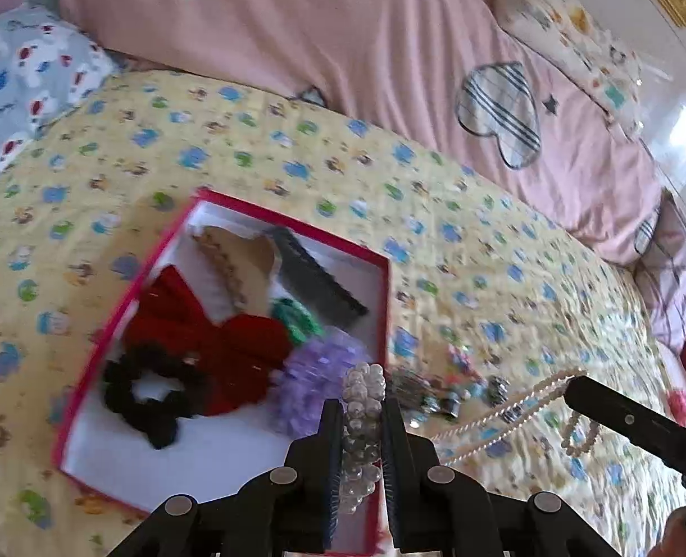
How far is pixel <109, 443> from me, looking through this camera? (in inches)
6.7

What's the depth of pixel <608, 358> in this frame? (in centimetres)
43.4

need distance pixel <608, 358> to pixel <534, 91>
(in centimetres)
48.4

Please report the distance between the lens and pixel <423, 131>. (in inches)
20.7

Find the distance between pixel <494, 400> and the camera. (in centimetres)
31.5

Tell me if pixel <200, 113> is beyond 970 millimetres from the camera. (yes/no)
no

